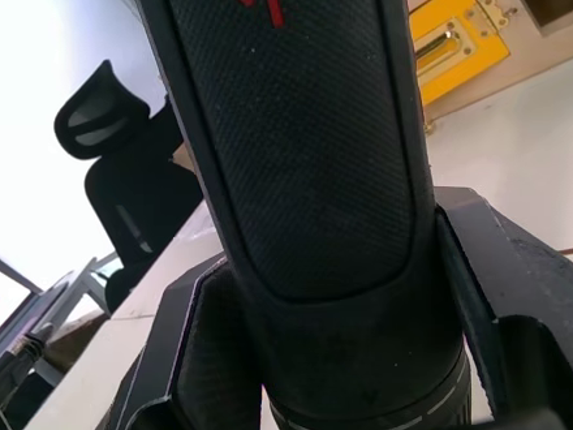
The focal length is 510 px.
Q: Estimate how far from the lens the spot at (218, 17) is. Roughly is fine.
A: 2 inches
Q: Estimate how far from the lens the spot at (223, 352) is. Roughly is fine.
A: 3 inches
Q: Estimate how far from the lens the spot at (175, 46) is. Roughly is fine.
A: 2 inches
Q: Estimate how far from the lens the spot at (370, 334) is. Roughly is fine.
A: 3 inches
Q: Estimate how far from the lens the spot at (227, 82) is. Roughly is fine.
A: 2 inches
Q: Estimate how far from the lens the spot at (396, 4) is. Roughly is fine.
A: 2 inches
